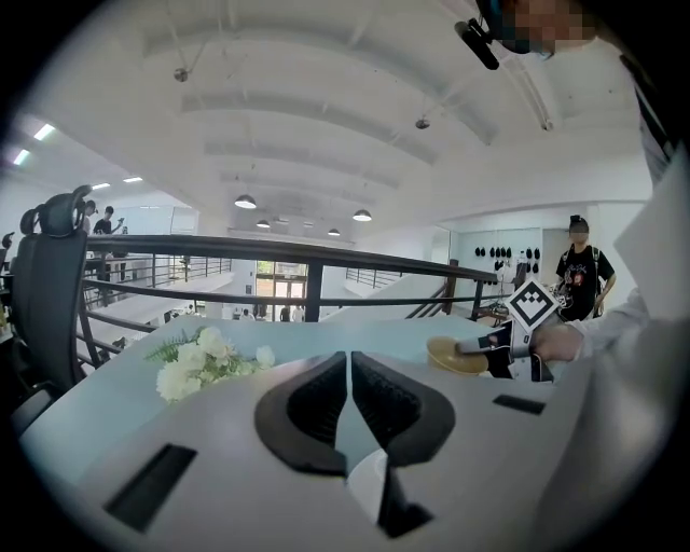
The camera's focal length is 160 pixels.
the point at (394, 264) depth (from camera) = 77 cm
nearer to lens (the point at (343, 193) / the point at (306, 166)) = the point at (306, 166)
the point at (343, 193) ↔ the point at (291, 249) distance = 493 cm
